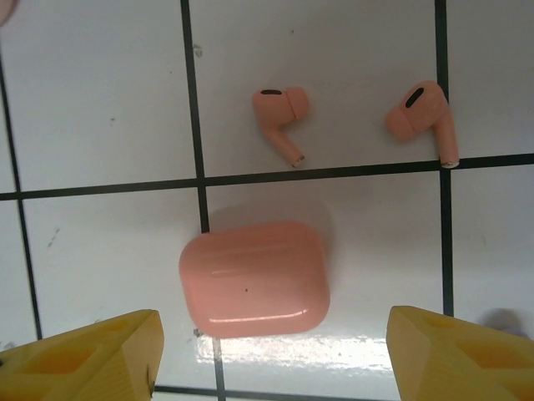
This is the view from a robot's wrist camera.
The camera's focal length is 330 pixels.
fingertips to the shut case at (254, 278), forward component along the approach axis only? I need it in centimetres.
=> Projected onto the approach axis, the distance from the fingertips to the shut case at (254, 278) comes to 3.2 cm.
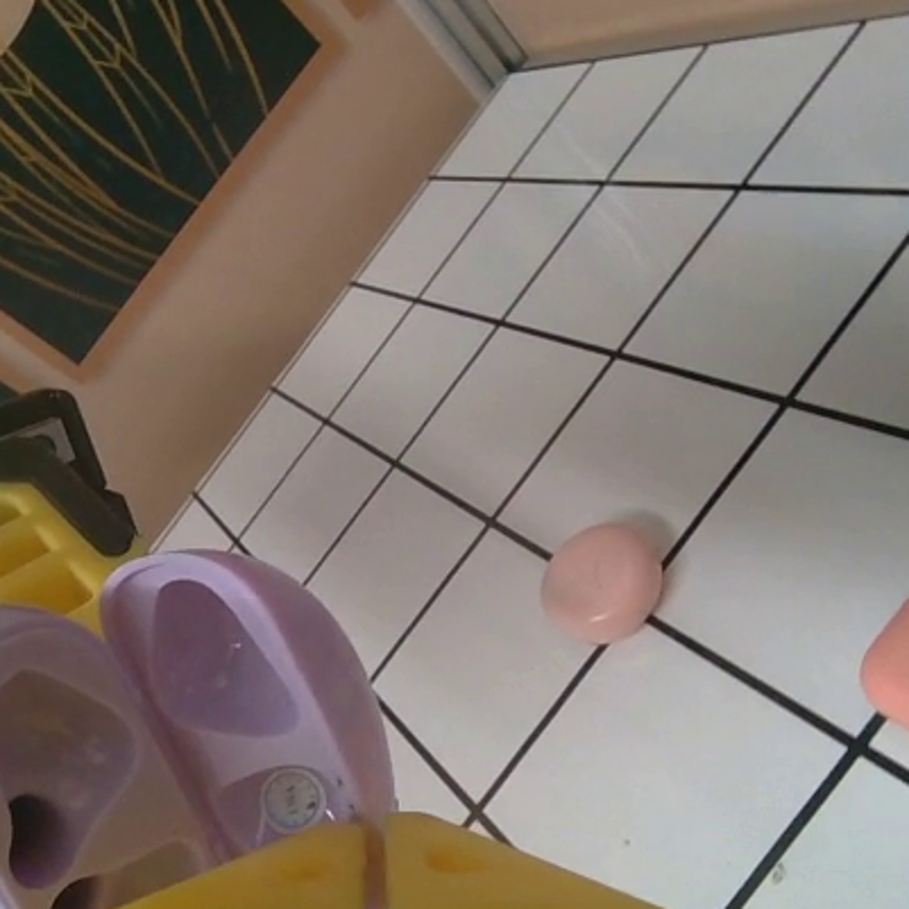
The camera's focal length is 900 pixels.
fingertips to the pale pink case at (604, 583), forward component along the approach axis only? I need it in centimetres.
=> Projected onto the approach axis, the distance from the fingertips to the pale pink case at (604, 583) comes to 22.8 cm.
